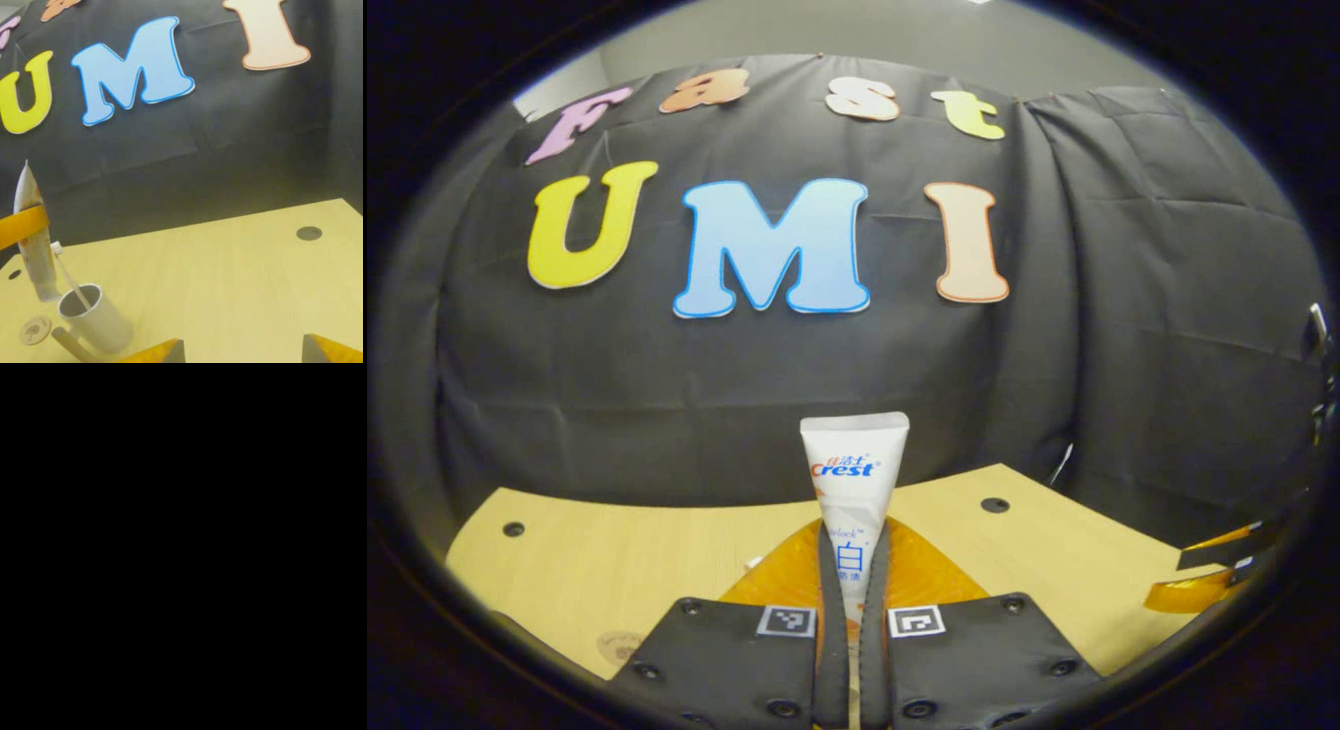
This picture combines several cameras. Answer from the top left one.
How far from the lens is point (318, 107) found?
0.545 metres

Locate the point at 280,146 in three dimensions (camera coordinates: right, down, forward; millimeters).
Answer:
(242, -107, 599)

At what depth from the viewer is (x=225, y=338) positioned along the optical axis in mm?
273

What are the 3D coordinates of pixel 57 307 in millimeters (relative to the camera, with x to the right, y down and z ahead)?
(-289, 280, 437)

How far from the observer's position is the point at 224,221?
2.081 feet

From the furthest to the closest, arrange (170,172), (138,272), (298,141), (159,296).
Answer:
(170,172) > (298,141) > (138,272) > (159,296)

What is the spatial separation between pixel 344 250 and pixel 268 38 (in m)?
0.581

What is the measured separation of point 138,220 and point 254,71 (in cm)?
56.2

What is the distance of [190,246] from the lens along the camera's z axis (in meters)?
0.557

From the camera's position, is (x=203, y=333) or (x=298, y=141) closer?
(x=203, y=333)

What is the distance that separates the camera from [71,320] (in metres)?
0.267

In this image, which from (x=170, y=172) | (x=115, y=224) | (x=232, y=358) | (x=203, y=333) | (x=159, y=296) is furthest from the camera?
(x=115, y=224)

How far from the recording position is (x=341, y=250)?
1.234 ft

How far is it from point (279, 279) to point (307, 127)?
42.9 centimetres

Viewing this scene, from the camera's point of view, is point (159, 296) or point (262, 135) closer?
point (159, 296)

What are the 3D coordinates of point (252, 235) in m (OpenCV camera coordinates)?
(0.154, 0.132, 0.529)

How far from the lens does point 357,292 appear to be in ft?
0.881

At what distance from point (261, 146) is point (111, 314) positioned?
0.530 m

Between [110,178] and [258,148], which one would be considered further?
[110,178]

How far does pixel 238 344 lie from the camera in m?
0.257

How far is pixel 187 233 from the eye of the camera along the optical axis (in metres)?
0.627

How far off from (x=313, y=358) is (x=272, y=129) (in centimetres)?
58.2

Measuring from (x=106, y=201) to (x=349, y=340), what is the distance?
2.367 feet
